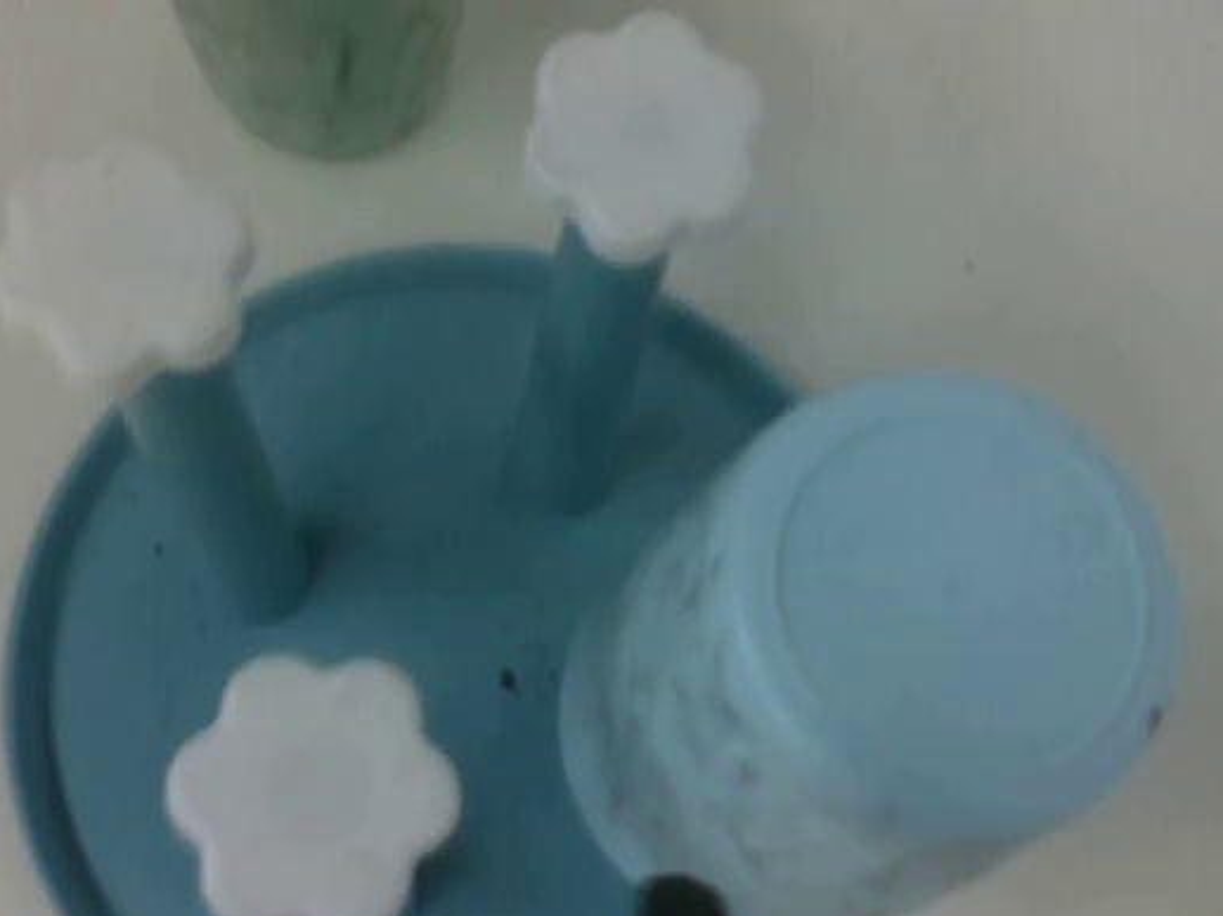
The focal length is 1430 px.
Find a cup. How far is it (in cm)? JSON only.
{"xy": [881, 666], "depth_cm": 17.7}
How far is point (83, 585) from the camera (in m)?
0.31
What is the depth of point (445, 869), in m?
0.30
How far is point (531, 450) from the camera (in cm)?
30.1
